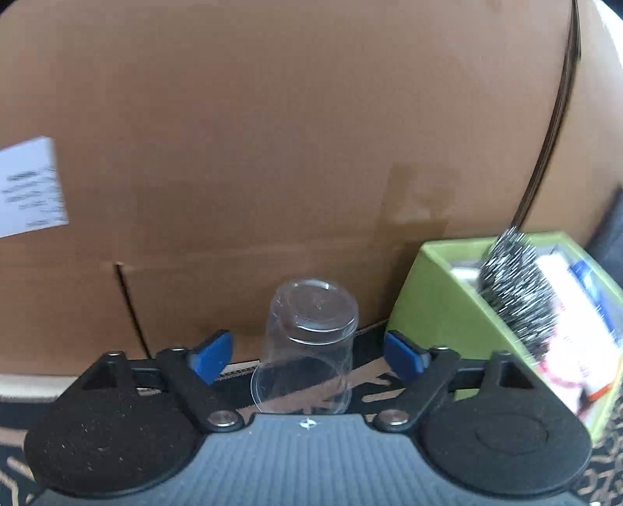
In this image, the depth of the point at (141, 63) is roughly 7.4 centimeters.
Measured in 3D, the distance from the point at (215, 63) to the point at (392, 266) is 16.2 centimeters.
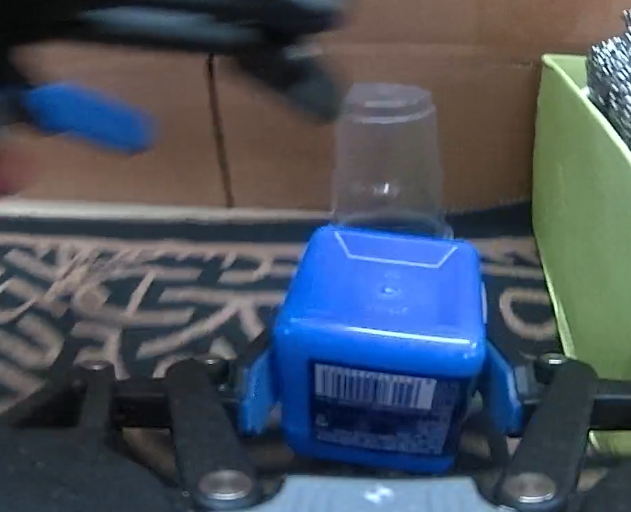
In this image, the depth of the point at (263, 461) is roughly 13.4 centimeters.
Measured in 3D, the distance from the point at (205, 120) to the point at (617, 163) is 20.5 centimeters.
